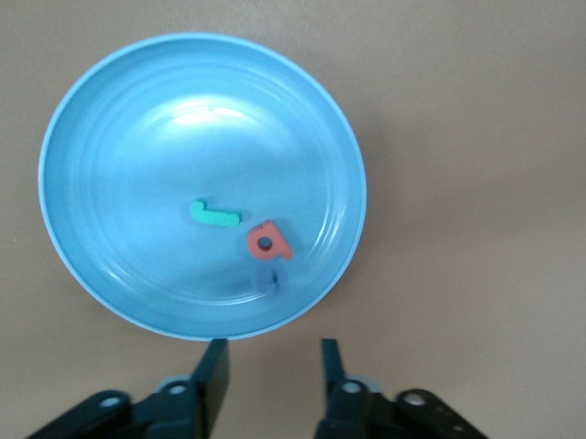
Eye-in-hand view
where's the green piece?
it's on the blue plate, next to the red letter-shaped piece.
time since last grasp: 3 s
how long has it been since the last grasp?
3 seconds
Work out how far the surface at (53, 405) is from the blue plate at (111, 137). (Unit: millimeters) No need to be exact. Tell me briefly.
Roughly 228 millimeters.
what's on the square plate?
the plate is round, not square
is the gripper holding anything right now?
no, its jaws are open and there's nothing between them.
